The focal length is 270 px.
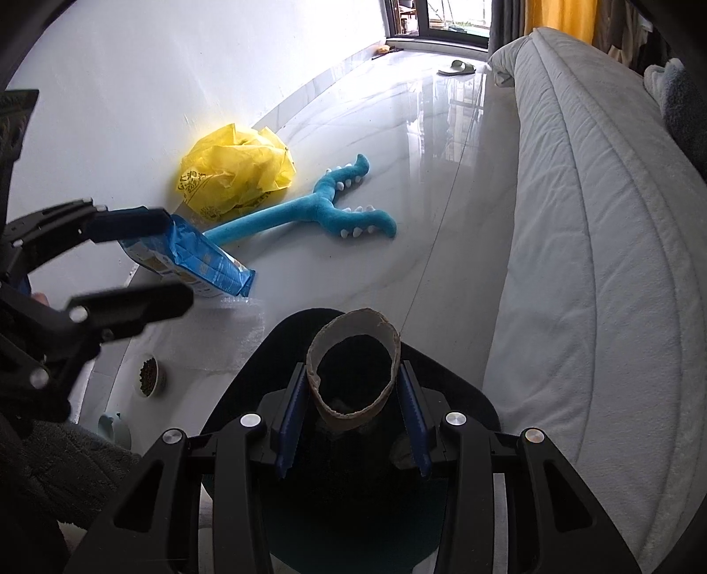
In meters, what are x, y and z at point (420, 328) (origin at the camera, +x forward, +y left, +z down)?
(0.497, -0.127, 0.058)

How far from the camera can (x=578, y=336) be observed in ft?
0.378

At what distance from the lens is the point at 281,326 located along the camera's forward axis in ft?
0.764

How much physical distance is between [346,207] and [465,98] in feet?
2.600

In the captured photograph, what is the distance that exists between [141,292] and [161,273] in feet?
1.726

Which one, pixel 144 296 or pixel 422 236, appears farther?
pixel 422 236

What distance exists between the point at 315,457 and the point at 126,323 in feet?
1.398

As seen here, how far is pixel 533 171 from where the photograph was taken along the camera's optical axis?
258mm

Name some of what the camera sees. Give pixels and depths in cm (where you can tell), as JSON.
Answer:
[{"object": "squashed brown cardboard ring", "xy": [354, 376]}, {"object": "dark bin", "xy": [459, 398], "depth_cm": 18.7}]

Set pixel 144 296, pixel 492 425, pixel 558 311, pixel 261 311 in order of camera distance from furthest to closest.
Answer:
pixel 261 311
pixel 492 425
pixel 558 311
pixel 144 296

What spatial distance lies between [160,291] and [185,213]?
2.490 ft

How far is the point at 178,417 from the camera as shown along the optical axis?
19.41 inches

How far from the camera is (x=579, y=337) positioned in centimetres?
11.4

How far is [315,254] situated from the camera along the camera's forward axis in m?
0.607

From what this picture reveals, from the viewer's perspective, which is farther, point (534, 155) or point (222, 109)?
point (222, 109)

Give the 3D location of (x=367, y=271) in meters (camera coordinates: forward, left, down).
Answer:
(0.566, -0.031, -0.055)

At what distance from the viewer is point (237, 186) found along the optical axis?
622mm

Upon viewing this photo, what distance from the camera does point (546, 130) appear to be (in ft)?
0.755
